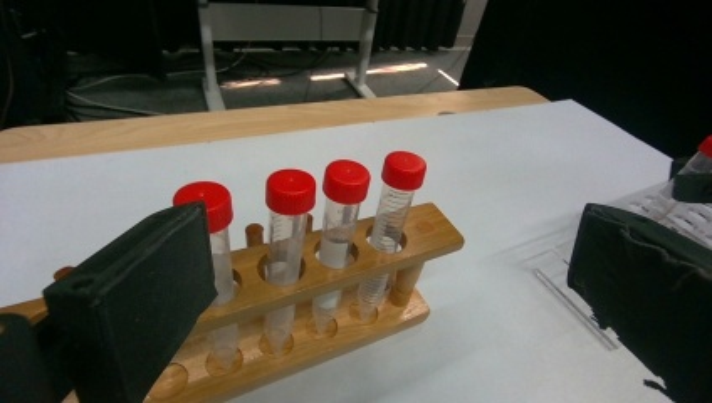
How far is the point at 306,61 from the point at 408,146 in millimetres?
1854

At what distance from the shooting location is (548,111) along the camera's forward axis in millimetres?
579

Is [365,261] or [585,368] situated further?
[585,368]

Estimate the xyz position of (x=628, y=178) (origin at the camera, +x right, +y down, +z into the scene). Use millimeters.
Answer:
(347, -31, 460)

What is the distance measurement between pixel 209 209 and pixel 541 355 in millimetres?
247

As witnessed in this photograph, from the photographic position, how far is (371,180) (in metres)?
0.377

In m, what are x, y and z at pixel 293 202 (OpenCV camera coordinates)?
(-0.026, 0.000, 0.148)

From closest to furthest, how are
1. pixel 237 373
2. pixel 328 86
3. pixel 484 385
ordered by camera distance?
1. pixel 237 373
2. pixel 484 385
3. pixel 328 86

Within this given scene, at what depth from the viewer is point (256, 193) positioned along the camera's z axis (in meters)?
0.334

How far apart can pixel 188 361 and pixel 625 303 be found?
0.693 feet

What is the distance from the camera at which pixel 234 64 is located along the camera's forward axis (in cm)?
188.5

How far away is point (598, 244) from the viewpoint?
75mm

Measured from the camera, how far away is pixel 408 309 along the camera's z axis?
0.253 m

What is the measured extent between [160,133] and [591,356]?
46.5 cm

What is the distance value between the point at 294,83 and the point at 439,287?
1771 mm

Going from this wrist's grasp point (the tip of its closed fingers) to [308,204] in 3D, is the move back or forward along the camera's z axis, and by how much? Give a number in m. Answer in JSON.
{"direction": "forward", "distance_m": 0.040}

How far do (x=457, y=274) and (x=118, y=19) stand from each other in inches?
66.02

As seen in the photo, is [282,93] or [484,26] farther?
[282,93]

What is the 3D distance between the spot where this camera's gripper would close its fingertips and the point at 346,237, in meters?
0.067

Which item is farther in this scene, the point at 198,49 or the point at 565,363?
the point at 198,49

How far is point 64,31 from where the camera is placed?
1595mm

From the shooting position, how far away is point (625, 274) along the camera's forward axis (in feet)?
0.229

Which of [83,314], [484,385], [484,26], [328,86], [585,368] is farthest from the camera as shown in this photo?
[328,86]

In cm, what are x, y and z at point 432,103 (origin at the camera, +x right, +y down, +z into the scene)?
(12.2, -15.9, 58.3)

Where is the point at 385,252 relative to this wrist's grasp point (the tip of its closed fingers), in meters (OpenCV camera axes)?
(0.006, 0.019, 0.082)

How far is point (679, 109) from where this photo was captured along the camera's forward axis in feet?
3.017

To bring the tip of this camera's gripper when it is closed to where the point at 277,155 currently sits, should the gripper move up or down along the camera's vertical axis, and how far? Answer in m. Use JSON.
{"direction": "up", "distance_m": 0.057}
